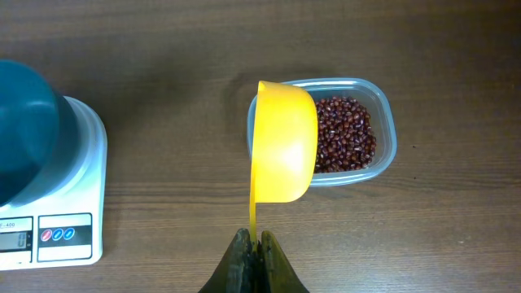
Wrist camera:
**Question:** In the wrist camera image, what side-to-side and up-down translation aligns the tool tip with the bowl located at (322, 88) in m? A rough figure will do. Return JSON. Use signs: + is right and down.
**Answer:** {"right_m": 0.07, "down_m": 0.00}

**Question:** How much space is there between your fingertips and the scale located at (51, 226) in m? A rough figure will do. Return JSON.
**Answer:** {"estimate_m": 0.35}

